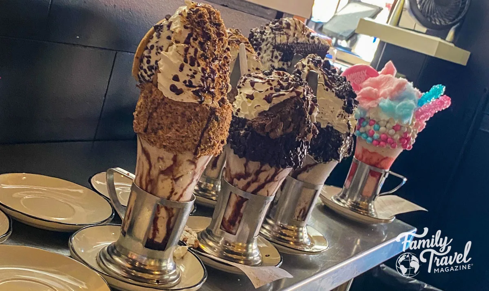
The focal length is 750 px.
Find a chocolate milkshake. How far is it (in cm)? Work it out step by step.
Position in the image: (327, 126)
Edge pixels: (302, 219), (328, 61)
Apparent size = sqrt((328 - 302)**2 + (219 - 61)**2) = 160 px
Physical size ~ 21.0 cm
Distance = focal length * physical size / apparent size = 750 * 21.0 / 160 = 98.4 cm
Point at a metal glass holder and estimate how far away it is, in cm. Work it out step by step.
Position in the image: (137, 241)
Edge pixels: (133, 175), (146, 286)
Apparent size = sqrt((146 - 133)**2 + (286 - 175)**2) = 112 px
Physical size ~ 11.9 cm
Distance = focal length * physical size / apparent size = 750 * 11.9 / 112 = 79.7 cm
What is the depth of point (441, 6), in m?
1.846
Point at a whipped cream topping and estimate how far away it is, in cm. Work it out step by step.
Position in the image: (269, 93)
Edge pixels: (236, 96), (310, 88)
Apparent size = sqrt((310 - 236)**2 + (96 - 88)**2) = 74 px
Physical size ~ 8.4 cm
Distance = focal length * physical size / apparent size = 750 * 8.4 / 74 = 85.1 cm
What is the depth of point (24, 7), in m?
1.011
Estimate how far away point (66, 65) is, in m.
1.098
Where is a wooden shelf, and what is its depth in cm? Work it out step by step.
Position in the image: (413, 41)
Edge pixels: (357, 24), (467, 58)
Apparent size = sqrt((467 - 357)**2 + (58 - 24)**2) = 115 px
Physical size ~ 28.2 cm
Distance = focal length * physical size / apparent size = 750 * 28.2 / 115 = 183.9 cm
